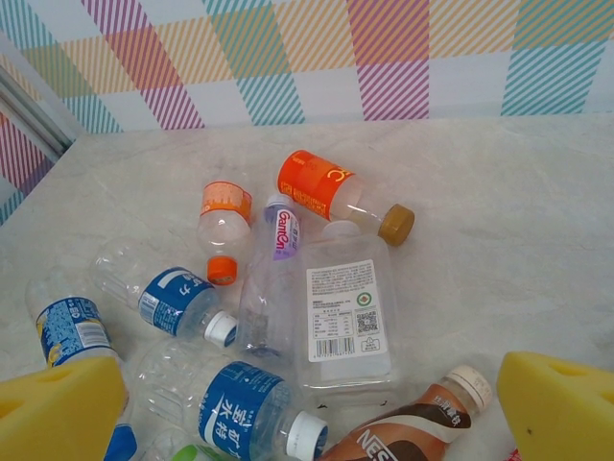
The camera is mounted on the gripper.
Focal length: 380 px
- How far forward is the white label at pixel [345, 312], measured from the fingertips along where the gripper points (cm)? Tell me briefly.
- Roughly 17.9 centimeters ahead of the tips.
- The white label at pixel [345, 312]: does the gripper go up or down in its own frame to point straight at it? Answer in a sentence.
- To aim directly at the white label at pixel [345, 312], the end effector must shift, in its own frame, down.
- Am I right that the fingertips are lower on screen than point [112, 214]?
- Yes.
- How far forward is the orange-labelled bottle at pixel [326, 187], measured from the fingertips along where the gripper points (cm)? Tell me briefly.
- Roughly 30.1 centimeters ahead of the tips.
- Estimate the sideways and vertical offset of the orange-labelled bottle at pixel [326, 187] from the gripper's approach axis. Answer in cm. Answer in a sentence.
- Move the gripper 2.2 centimeters right and 5.9 centimeters down.
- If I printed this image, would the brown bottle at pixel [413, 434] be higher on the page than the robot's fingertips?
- No.
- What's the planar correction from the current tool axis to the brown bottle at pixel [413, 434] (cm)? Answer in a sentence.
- To center the brown bottle at pixel [413, 434] on the tool axis, the gripper moves 7.0 centimeters right and 15.4 centimeters down.
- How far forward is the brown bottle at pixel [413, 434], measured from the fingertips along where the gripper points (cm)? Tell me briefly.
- Roughly 9.3 centimeters ahead of the tips.
